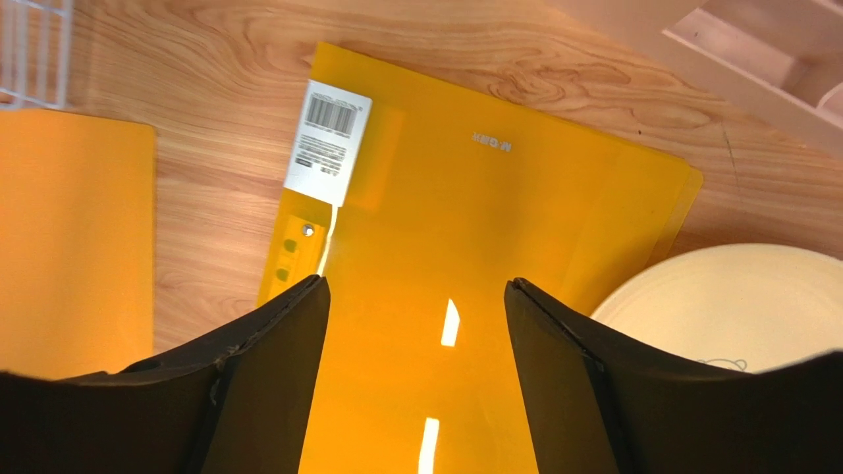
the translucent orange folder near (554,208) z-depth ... 0.27 meters
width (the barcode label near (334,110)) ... 0.04 meters
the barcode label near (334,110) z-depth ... 0.26 meters
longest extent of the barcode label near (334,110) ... 0.07 meters
